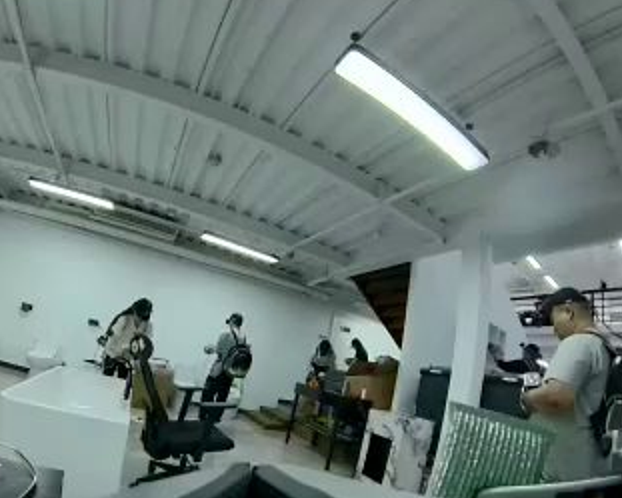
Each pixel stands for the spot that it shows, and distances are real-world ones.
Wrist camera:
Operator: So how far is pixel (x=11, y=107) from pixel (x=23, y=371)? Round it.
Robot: 3.8 m
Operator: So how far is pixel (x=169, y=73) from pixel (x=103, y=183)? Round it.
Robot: 2.0 m
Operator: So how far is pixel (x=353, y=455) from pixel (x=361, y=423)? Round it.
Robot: 0.4 m
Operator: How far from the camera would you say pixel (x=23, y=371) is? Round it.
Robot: About 3.1 m.
